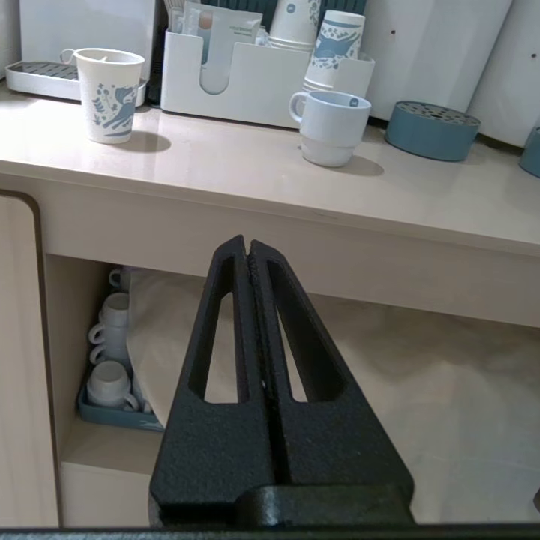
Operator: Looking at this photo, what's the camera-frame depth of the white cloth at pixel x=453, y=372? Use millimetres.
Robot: 740 millimetres, roughly.
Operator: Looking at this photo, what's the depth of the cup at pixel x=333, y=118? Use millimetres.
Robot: 548 millimetres, roughly.
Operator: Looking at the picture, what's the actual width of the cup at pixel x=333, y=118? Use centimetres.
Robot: roughly 7.5 centimetres
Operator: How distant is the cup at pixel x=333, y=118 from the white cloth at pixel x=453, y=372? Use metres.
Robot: Approximately 0.442 metres.
